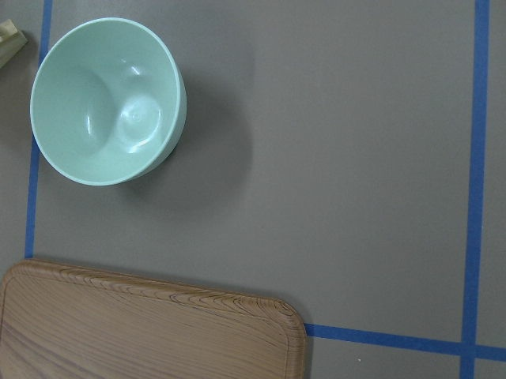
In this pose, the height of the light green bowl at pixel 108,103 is 6 cm.
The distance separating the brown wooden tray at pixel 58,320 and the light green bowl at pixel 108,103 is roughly 21 cm.
